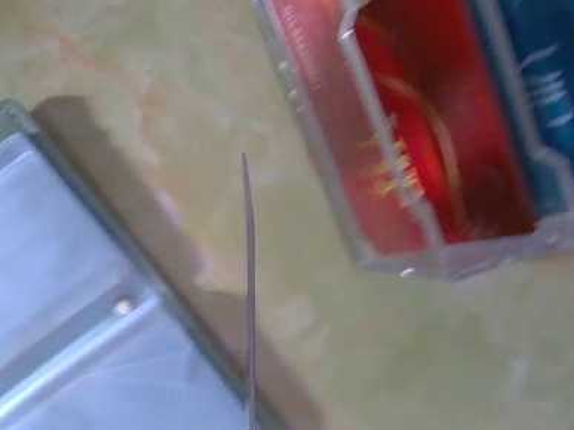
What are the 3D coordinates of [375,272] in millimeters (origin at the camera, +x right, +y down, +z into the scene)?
(32, 21, 212)

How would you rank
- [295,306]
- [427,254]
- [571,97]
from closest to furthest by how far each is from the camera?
[571,97] < [427,254] < [295,306]

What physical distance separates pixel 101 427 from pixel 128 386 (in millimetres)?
19

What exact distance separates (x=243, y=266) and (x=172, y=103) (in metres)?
0.062

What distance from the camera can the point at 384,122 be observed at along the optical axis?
0.587 ft

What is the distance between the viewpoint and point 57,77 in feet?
0.624

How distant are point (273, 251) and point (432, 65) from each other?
3.24 inches

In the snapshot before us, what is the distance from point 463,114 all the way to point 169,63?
96mm

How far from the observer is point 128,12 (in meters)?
0.190

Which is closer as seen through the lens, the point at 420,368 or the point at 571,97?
the point at 571,97

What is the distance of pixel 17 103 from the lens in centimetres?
18.9

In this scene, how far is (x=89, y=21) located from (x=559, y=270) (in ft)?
0.618

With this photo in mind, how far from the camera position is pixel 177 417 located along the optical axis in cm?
20.2

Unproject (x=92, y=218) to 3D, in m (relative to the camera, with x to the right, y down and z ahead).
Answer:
(-0.066, 0.001, 0.191)

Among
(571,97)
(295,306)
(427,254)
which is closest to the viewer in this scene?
(571,97)

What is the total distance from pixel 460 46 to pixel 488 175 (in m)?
0.036

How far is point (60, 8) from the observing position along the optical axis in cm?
18.7

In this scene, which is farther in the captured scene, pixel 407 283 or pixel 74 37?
pixel 407 283

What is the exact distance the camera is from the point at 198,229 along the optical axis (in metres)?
0.203

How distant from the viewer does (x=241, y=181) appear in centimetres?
20.2

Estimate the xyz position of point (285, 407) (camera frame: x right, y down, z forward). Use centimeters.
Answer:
(-0.1, 7.2, 21.6)

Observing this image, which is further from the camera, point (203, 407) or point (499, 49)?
point (203, 407)

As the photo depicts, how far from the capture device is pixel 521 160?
160 mm
